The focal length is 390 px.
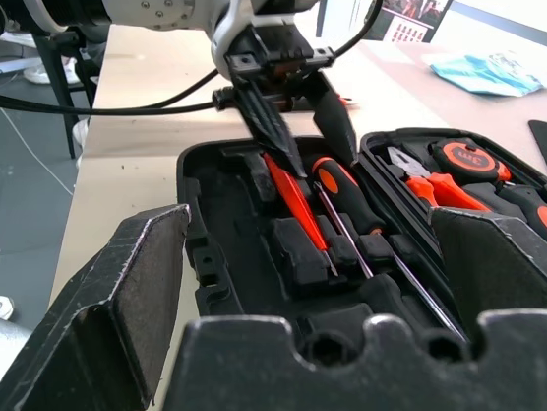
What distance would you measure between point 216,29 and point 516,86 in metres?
0.541

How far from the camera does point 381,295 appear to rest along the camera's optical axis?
20.8cm

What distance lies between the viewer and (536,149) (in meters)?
0.444

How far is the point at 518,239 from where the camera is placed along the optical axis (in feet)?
0.225

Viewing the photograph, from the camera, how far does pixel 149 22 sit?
0.289m

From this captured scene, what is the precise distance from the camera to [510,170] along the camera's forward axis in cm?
33.7

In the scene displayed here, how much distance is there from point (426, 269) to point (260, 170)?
135 mm

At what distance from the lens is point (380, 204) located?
275mm

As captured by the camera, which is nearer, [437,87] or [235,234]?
[235,234]

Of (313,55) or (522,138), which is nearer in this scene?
(313,55)

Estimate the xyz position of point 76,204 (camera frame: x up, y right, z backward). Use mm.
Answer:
(1, -137, -274)

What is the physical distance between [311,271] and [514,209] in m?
0.174

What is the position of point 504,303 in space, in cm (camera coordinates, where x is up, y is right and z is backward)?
(-1.8, 4.2, -7.0)

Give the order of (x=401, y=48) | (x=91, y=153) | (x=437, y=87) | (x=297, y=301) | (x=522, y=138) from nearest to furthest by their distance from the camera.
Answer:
1. (x=297, y=301)
2. (x=91, y=153)
3. (x=522, y=138)
4. (x=437, y=87)
5. (x=401, y=48)

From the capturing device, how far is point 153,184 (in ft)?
0.996

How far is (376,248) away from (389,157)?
0.412 ft

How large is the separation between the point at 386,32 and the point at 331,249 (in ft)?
3.495

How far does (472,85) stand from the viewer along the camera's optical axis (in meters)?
0.578

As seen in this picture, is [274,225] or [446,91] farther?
[446,91]

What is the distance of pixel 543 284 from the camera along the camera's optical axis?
6.0cm

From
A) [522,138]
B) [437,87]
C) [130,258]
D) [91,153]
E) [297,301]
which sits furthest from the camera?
[437,87]

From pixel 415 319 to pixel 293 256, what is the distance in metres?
0.074

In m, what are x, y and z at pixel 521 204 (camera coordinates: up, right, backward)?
(0.001, 0.190, -0.291)
